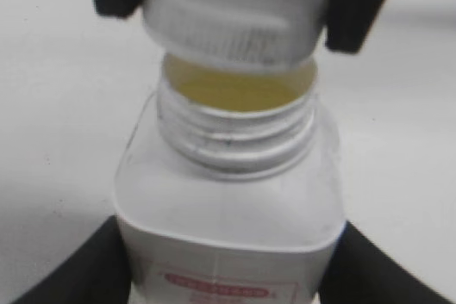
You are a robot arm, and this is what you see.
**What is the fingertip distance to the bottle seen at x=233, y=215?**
27 millimeters.

